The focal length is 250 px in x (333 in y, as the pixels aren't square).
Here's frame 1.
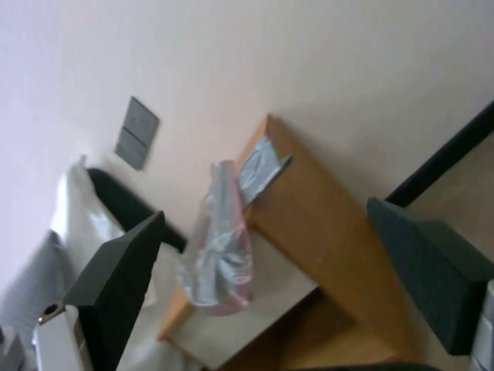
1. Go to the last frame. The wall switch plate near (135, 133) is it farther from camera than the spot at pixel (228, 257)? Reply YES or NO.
YES
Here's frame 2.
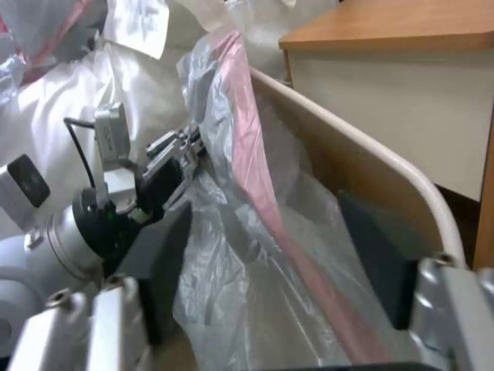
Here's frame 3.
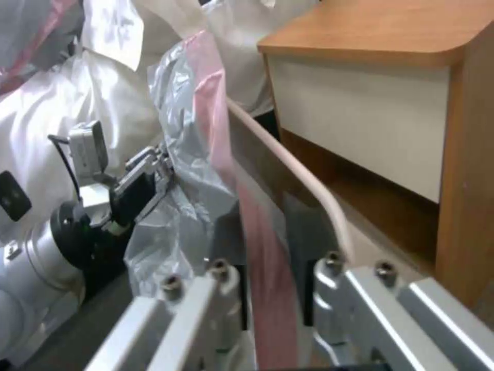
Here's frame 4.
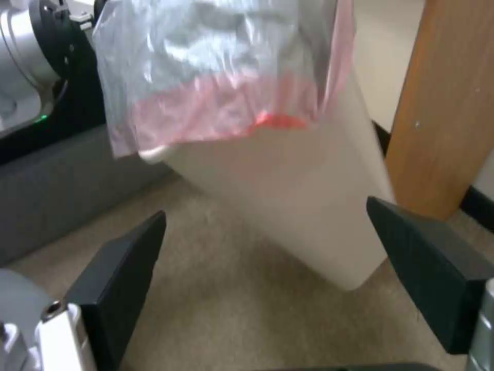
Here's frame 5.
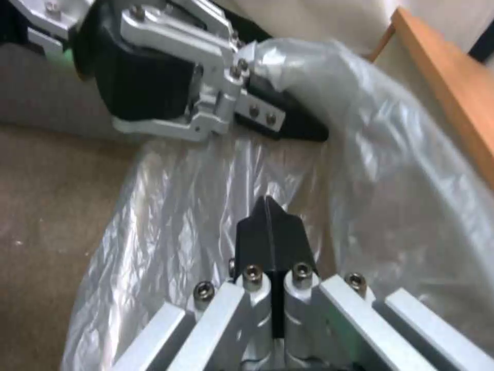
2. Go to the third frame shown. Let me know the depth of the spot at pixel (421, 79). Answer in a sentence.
In camera coordinates, the spot at pixel (421, 79) has a depth of 0.288 meters.
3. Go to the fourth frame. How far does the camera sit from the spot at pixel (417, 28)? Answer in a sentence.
The camera is separated from the spot at pixel (417, 28) by 0.280 meters.
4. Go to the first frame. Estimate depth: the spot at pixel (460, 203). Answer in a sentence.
Relative to the camera, the spot at pixel (460, 203) sits at a depth of 0.584 meters.
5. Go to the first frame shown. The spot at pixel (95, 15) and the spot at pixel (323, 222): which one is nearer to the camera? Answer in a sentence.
Of the spot at pixel (323, 222) and the spot at pixel (95, 15), the one nearer the lens is the spot at pixel (323, 222).
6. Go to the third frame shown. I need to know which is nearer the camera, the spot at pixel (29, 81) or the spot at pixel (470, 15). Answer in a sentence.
Depth-wise, of the spot at pixel (29, 81) and the spot at pixel (470, 15), the nearer is the spot at pixel (470, 15).
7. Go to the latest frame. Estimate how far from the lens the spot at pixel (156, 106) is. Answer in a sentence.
The picture puts the spot at pixel (156, 106) at a depth of 0.113 meters.
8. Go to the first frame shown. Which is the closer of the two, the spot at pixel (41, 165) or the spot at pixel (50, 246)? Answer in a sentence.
Checking the spot at pixel (41, 165) against the spot at pixel (50, 246), the one with less depth is the spot at pixel (50, 246).
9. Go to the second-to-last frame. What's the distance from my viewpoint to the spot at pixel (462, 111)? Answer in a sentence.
By my estimate, the spot at pixel (462, 111) is 0.400 meters from the camera.
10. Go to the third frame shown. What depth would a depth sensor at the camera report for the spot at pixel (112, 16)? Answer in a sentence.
In camera coordinates, the spot at pixel (112, 16) has a depth of 0.414 meters.
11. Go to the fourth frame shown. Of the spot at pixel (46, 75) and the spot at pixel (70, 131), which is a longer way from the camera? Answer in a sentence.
Comparing the spot at pixel (70, 131) and the spot at pixel (46, 75), the more distant object is the spot at pixel (70, 131).
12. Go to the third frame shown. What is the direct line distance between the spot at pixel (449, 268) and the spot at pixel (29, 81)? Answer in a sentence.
The distance separating the spot at pixel (449, 268) and the spot at pixel (29, 81) is roughly 0.782 meters.
